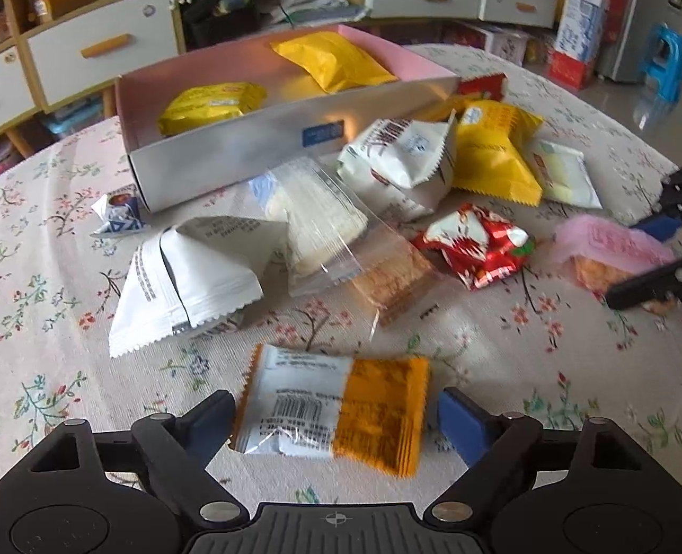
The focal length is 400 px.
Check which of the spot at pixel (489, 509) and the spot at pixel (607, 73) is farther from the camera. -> spot at pixel (607, 73)
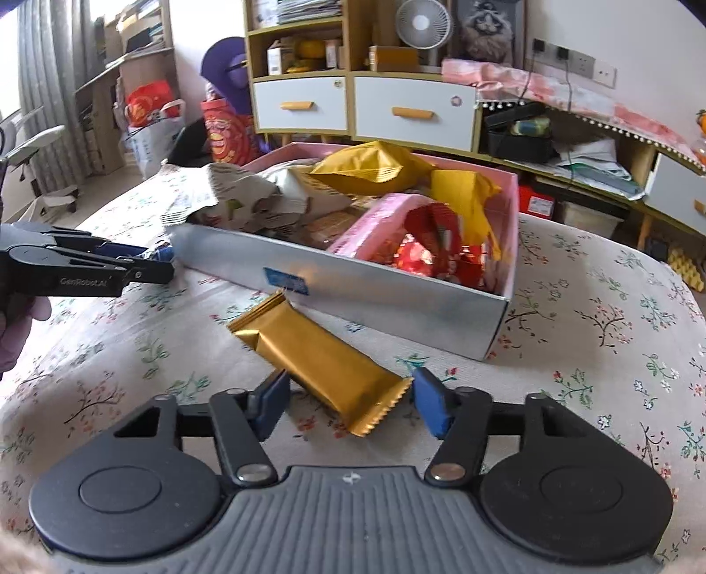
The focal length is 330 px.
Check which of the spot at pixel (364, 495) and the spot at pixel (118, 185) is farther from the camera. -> spot at pixel (118, 185)
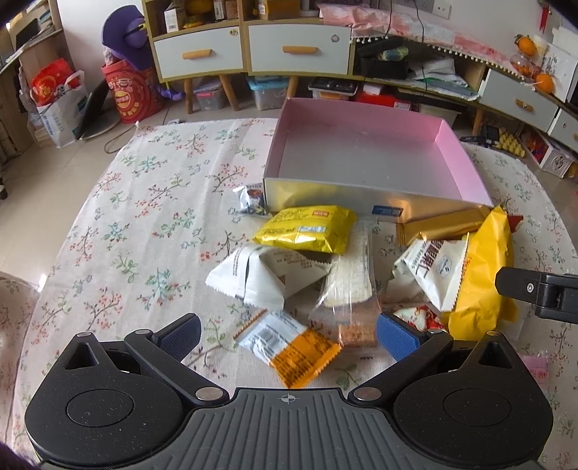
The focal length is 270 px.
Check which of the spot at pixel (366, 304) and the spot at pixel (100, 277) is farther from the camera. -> spot at pixel (100, 277)
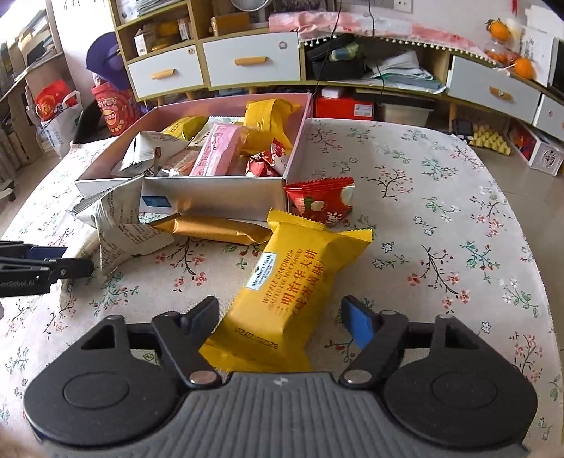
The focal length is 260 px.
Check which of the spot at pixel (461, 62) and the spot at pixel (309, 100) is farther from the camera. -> spot at pixel (461, 62)
